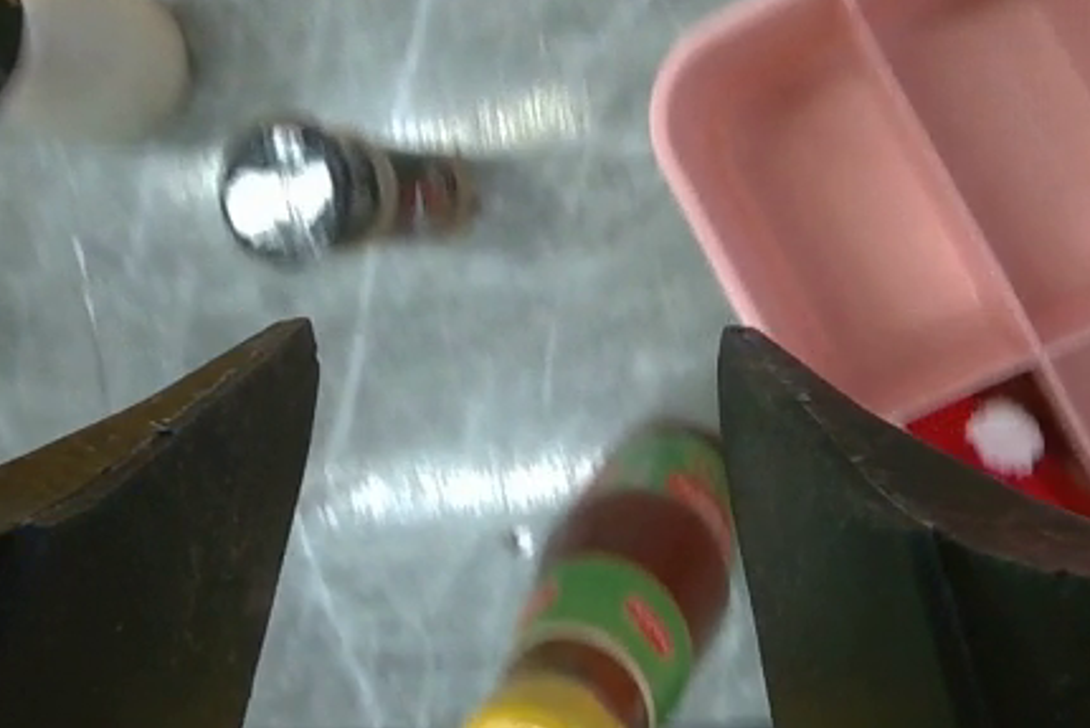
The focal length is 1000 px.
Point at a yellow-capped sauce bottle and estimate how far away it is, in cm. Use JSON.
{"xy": [632, 592], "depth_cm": 21.7}
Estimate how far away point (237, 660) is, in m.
0.12
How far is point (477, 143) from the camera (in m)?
0.37
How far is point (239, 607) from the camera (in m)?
0.12
